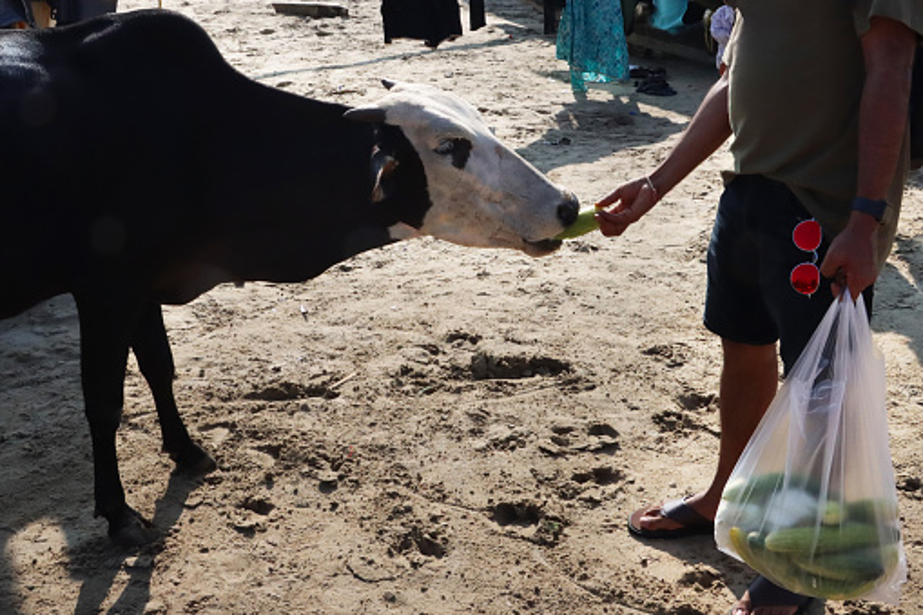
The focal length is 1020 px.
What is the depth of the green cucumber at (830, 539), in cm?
229.7
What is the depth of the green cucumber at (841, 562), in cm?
229.3
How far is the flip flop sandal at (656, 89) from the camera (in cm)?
868.8
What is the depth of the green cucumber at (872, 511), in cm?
231.4
